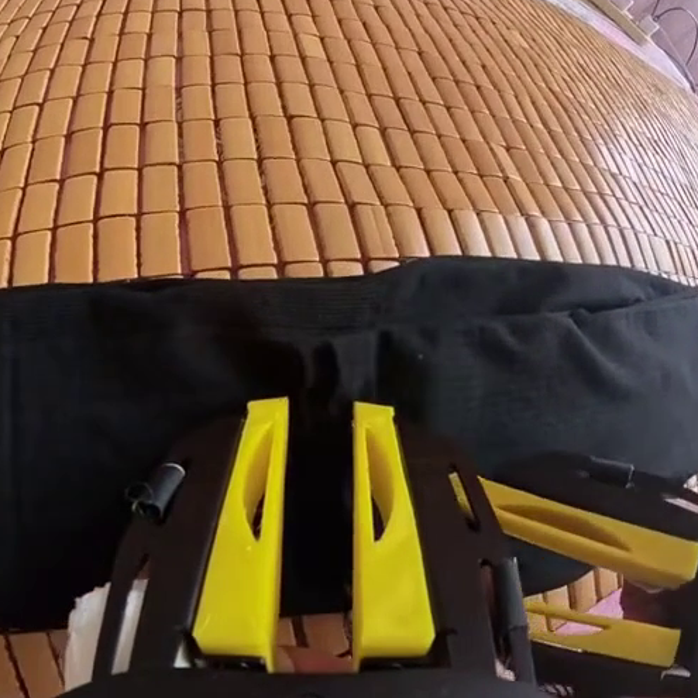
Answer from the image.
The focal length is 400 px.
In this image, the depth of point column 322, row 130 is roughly 26.9cm.
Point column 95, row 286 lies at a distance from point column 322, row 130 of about 19.1cm.
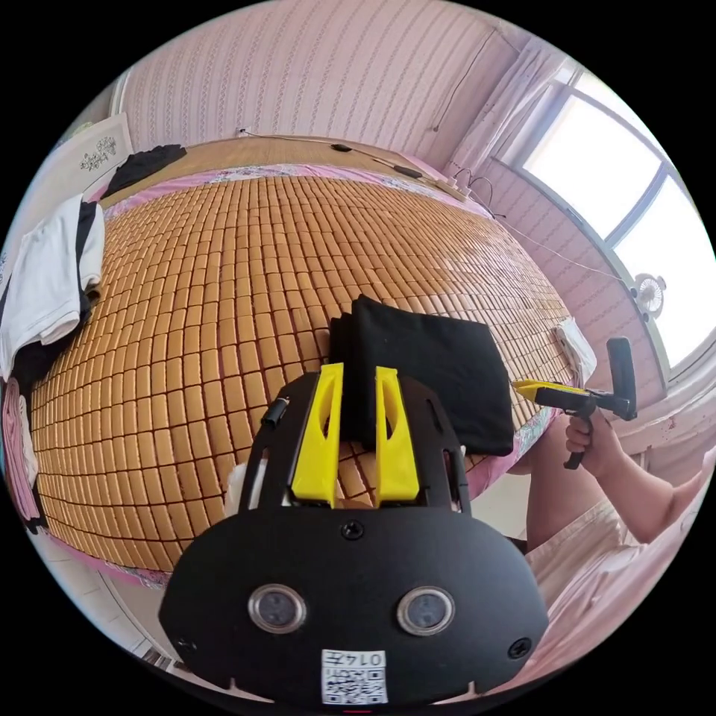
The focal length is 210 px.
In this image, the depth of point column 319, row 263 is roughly 35.1cm.
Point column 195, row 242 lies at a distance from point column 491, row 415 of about 61.3cm.
